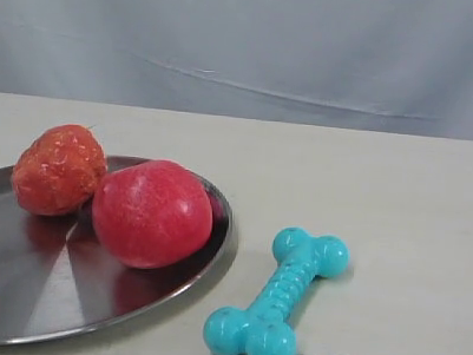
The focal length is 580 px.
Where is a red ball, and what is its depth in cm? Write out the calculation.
Pixel: (151, 205)
Endpoints: (95, 232), (208, 198)
Size in pixels = sqrt((208 - 95)**2 + (232 - 198)**2) = 118 px
Actual size ~ 8.3 cm
Depth = focal length * actual size / size in pixels = 580 * 8.3 / 118 = 40.8 cm
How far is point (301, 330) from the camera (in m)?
0.398
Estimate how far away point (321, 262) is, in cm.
43.4
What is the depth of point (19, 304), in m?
0.406
